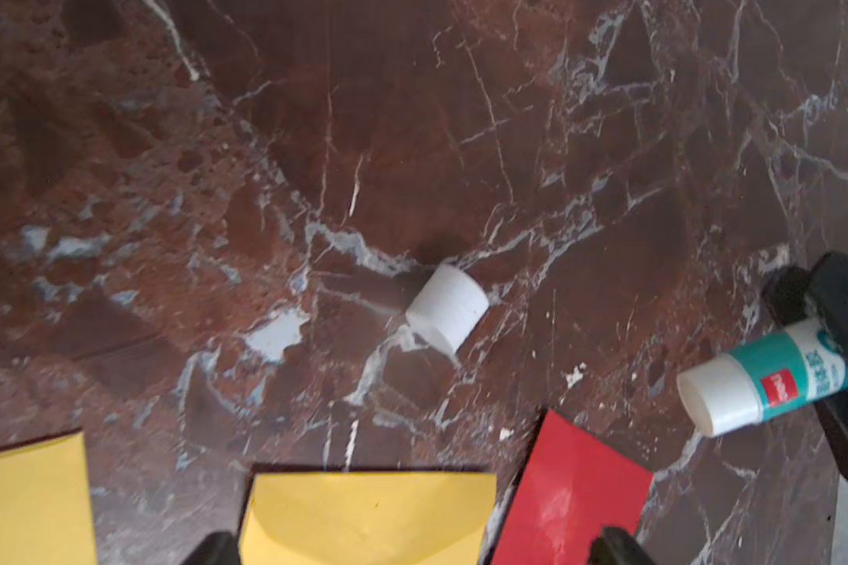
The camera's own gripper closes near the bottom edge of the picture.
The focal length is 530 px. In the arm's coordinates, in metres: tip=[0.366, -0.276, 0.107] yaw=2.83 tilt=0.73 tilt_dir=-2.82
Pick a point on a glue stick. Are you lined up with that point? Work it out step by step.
Glue stick: at (761, 384)
Going straight down, the gripper lands at: (245, 408)
Error right in the image: about 0.136 m
Error up in the image: about 0.007 m
Image right, in the arm's axes = (cos(yaw), sin(yaw)) = (cos(2.83), sin(2.83)) = (-0.952, 0.307)
Image up, in the arm's axes = (-sin(yaw), cos(yaw)) = (-0.307, -0.952)
Move = error right * image right + error up * image up = 0.136 * (-0.952, 0.307) + 0.007 * (-0.307, -0.952) = (-0.132, 0.035) m
Goal = tip + move = (0.366, -0.276) + (-0.132, 0.035) = (0.234, -0.241) m
Length of the move = sqrt((-0.132)^2 + 0.035^2) = 0.137 m
Lined up (within 0.02 m)? 0.137 >= 0.02, so no
